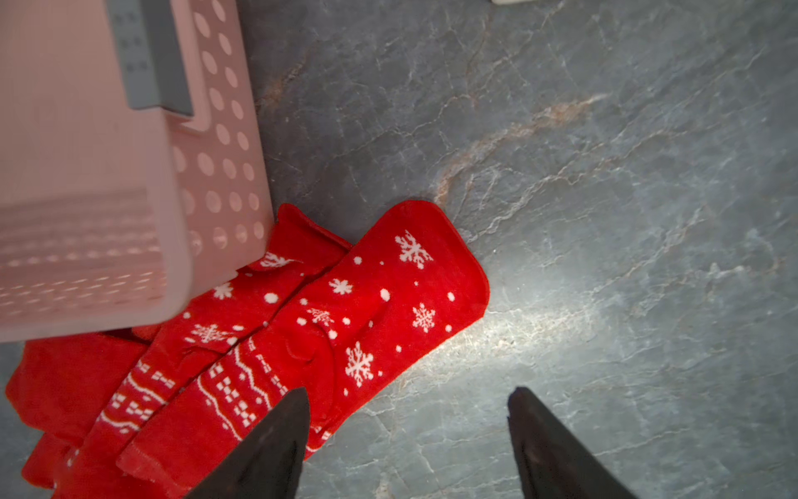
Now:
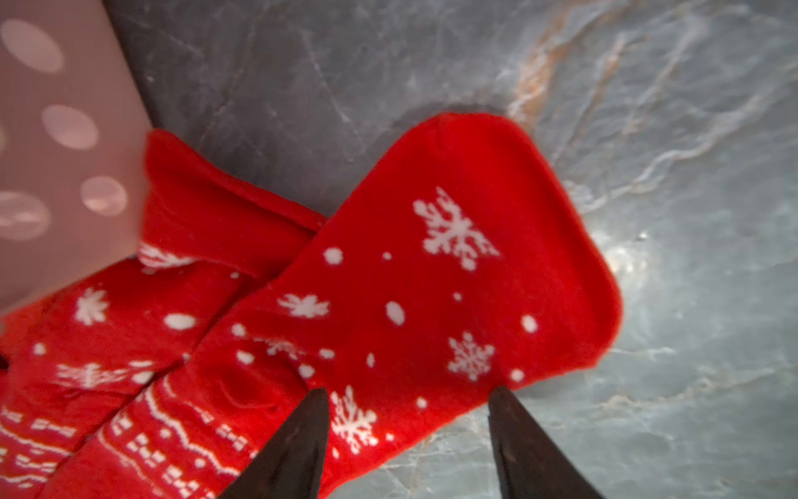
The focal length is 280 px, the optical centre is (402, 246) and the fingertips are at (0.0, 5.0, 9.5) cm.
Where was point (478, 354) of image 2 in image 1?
[427, 315]
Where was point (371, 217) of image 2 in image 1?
[375, 243]
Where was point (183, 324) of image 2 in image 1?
[273, 299]
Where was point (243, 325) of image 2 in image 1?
[306, 299]
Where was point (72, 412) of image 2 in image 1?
[184, 363]
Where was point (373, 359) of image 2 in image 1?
[372, 323]
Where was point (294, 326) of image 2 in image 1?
[332, 300]
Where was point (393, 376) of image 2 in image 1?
[383, 332]
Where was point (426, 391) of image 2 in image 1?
[401, 341]
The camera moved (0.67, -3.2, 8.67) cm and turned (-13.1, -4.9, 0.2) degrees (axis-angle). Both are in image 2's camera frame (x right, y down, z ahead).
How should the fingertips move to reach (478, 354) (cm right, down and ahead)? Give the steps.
Match in image 1: (427, 315)
Lens distortion: small
Corrected for the turn = (427, 315) rotated by (13.1, 4.9, -0.2) degrees = (451, 250)
Parallax in y = 250 - 354 = -104 px
Pixels from centre = 250 - 246 = 4 px
Depth = (focal length * move down - pixels from centre * move ahead) / parallax = (280 * (-3.2) - 4 * 8.67) / (-104) = (-896 - 34.68) / (-104) = -930.68 / (-104) = 8.9 cm
Right of the camera: about 2.4 cm
Down from the camera: about 3.2 cm
From the fingertips = (right, down, depth) - fingertips = (2.4, 3.2, 8.9) - (0.0, 5.0, 9.5) = (2.4, -1.8, -0.6) cm
Between the fingers? no
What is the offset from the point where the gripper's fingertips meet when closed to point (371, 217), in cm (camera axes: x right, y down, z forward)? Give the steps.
Match in image 1: (375, 243)
Lens distortion: small
Corrected for the turn = (375, 243) rotated by (13.1, 4.9, -0.2) degrees = (399, 178)
Parallax in y = 178 - 217 = -39 px
Pixels from centre = 178 - 246 = -68 px
Depth = (focal length * move down - pixels from centre * move ahead) / parallax = (280 * (-3.2) - (-68) * 8.67) / (-39) = (-896 - (-589.56)) / (-39) = -306.44 / (-39) = 7.9 cm
Right of the camera = (x - centre x) * depth / focal length = (371 - 402) * 7.9 / 280 = -0.9 cm
Down from the camera = (y - centre y) * depth / focal length = (217 - 246) * 7.9 / 280 = -0.8 cm
From the fingertips = (right, down, depth) - fingertips = (-0.9, -0.8, 7.9) - (0.0, 5.0, 9.5) = (-0.9, -5.8, -1.6) cm
Between the fingers? no
